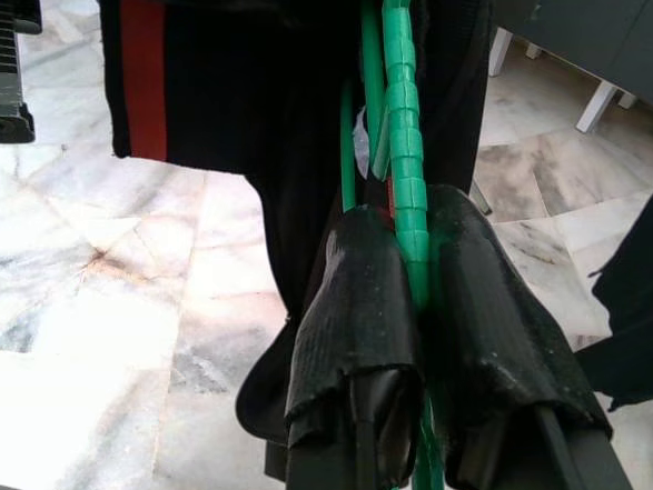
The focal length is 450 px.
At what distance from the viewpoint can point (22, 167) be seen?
1.194 metres

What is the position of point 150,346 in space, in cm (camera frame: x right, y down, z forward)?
(-34.9, 20.0, 89.8)

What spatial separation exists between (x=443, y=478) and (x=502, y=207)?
122.1 cm

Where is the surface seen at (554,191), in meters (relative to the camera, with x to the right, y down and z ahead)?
(0.640, -0.151, 1.240)

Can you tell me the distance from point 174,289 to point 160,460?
0.348m

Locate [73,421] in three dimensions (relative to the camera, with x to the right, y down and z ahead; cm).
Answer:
(-44.7, 31.3, 80.4)

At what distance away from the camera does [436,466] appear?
7.1cm

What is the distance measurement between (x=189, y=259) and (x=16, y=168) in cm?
57.7

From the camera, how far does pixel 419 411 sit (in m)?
0.065

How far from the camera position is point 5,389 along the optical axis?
83.6cm

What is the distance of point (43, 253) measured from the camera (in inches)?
40.42

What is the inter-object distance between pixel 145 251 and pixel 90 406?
35.4 centimetres

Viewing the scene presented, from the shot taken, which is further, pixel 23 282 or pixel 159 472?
pixel 23 282

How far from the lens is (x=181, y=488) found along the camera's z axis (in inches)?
29.27

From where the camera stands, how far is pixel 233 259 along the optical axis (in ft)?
3.410

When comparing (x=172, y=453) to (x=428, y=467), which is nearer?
(x=428, y=467)

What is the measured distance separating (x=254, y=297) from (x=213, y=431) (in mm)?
285

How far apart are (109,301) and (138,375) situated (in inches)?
7.40

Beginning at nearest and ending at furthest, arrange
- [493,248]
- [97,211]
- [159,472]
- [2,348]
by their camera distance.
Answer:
[493,248] < [159,472] < [2,348] < [97,211]

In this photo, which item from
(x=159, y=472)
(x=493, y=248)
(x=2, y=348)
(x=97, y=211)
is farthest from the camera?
(x=97, y=211)

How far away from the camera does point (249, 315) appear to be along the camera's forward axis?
95.2cm

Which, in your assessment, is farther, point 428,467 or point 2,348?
point 2,348

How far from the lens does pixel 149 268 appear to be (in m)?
1.014
